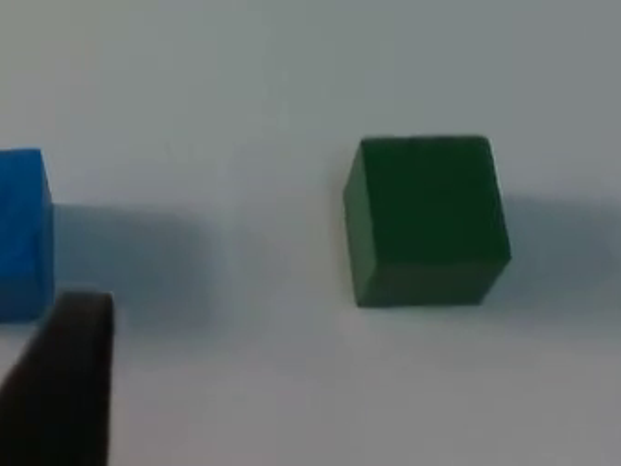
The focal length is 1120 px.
The green cube @ [422, 205] is approximately 61 mm in width.
